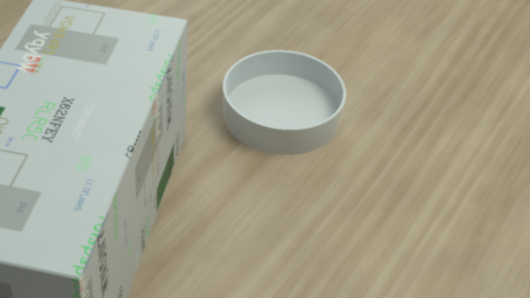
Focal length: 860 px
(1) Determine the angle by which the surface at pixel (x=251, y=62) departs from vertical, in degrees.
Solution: 2 deg
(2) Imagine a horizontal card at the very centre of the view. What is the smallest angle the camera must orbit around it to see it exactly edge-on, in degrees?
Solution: 44 deg
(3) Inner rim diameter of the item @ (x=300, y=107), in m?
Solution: 0.08 m
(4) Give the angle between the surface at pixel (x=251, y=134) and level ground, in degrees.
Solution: 87 deg
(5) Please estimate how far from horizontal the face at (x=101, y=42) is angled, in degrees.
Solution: 0 deg
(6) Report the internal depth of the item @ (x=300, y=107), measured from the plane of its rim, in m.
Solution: 0.02 m
